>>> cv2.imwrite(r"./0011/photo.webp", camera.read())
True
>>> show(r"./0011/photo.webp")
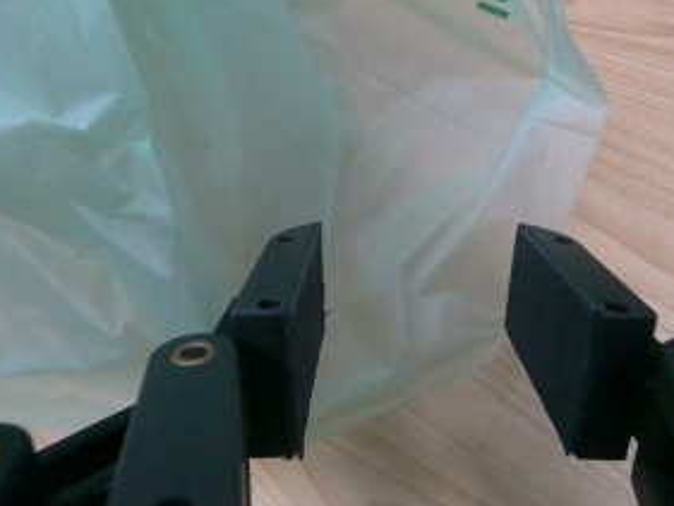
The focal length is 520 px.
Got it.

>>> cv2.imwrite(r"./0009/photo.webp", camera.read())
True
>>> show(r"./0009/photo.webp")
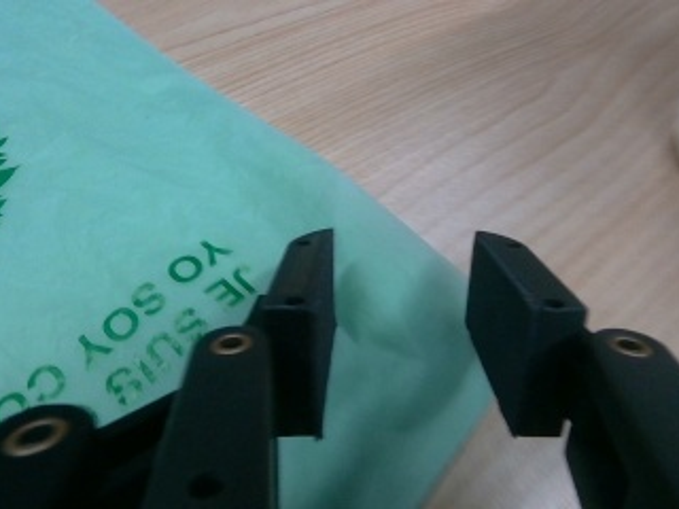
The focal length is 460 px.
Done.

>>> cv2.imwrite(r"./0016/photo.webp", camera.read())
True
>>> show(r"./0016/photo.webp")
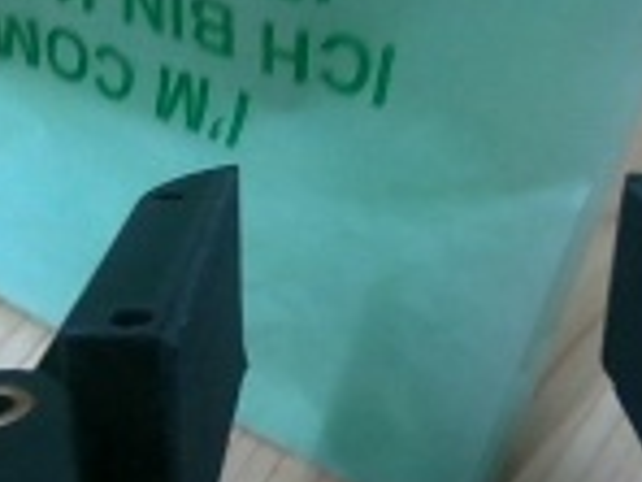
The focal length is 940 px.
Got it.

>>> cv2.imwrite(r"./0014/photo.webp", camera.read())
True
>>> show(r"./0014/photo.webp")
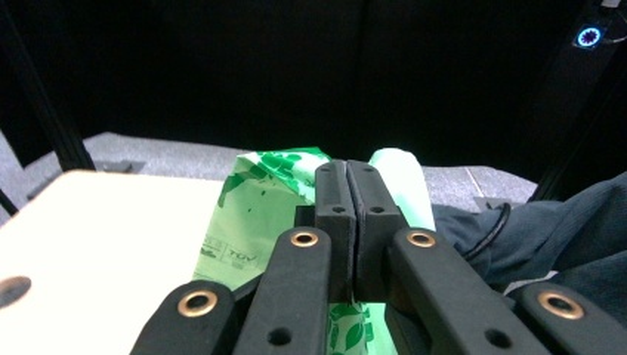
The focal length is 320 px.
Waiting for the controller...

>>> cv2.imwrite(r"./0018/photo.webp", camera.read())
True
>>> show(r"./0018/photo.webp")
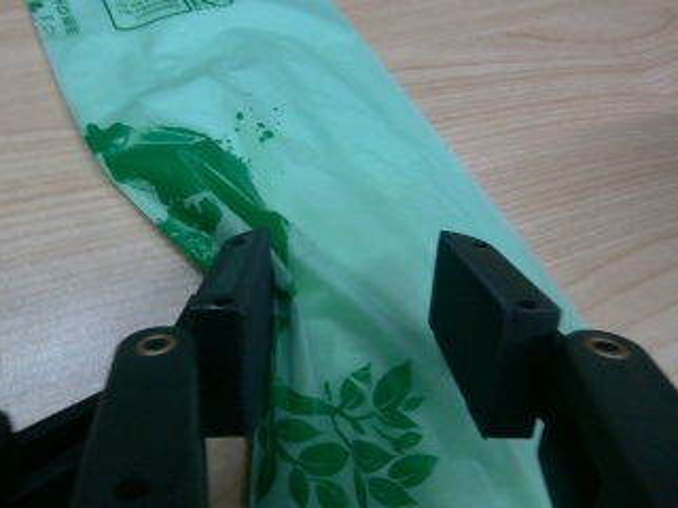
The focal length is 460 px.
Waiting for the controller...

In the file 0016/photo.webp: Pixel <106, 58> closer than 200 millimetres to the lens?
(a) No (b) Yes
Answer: (b)
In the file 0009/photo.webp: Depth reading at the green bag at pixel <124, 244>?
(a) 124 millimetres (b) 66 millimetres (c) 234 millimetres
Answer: (a)
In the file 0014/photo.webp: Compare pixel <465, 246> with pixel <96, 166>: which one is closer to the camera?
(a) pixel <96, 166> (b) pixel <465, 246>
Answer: (b)
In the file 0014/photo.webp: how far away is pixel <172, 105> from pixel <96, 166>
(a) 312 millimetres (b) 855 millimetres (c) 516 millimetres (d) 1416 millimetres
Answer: (c)
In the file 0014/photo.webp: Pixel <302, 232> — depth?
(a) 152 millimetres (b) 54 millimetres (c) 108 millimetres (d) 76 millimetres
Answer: (d)
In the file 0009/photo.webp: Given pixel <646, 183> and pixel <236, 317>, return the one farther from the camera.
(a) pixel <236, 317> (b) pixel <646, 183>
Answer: (b)
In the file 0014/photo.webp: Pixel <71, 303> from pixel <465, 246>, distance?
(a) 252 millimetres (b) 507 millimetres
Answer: (b)
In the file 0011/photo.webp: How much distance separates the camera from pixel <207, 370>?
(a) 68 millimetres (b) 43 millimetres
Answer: (a)
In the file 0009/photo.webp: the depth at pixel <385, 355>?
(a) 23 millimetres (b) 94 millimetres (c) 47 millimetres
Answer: (b)
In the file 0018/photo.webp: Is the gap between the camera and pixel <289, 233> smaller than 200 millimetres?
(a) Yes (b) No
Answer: (a)
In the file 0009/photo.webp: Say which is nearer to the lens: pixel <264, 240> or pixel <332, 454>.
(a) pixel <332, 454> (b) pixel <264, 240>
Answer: (a)
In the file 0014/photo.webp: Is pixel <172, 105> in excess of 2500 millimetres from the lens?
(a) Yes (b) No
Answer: (b)
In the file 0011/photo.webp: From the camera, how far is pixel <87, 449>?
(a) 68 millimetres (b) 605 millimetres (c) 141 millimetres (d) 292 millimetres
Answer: (a)
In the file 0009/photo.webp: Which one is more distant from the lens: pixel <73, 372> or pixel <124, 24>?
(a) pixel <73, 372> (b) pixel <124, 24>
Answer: (b)
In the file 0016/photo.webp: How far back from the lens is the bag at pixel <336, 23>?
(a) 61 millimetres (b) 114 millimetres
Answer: (b)
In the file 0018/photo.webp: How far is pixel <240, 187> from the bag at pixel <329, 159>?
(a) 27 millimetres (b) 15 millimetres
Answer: (a)
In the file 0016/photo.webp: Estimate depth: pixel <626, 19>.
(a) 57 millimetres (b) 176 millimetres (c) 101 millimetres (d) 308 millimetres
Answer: (c)
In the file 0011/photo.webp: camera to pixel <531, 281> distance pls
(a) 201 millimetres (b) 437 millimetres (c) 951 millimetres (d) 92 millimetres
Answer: (d)
